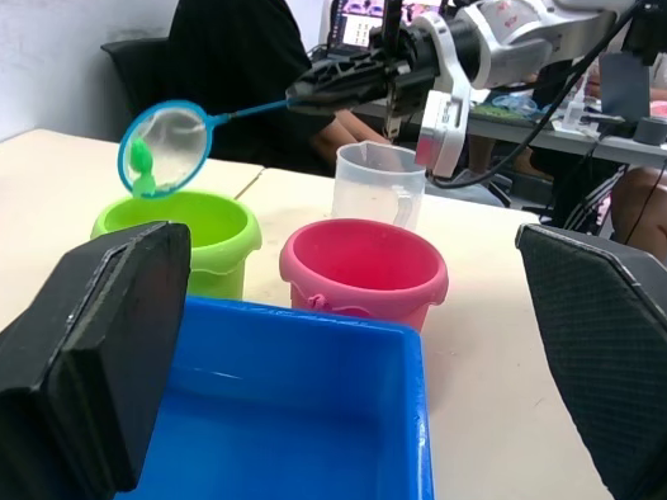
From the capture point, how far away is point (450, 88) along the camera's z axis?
0.361 metres

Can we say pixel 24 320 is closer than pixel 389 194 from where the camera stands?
Yes

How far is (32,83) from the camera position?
0.813 metres

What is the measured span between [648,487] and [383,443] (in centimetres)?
23.5

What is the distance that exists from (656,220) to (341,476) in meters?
1.229

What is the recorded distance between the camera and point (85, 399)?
0.197ft

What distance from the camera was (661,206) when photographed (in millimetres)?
1200

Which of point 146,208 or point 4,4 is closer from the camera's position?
point 146,208

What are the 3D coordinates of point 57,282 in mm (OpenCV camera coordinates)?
(-37, 4, 67)

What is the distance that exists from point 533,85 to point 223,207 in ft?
0.896

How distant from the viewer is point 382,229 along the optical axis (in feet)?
1.349

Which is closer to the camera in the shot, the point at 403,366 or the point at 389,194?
the point at 403,366

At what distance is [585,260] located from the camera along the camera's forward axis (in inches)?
3.06

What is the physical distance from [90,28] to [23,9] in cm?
13.7

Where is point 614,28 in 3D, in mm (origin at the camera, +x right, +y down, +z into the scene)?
(205, -162, 368)

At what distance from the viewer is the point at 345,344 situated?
0.302 metres

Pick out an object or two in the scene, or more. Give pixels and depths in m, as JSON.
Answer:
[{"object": "cup", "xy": [379, 183], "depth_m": 0.456}]

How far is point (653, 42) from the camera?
362 millimetres
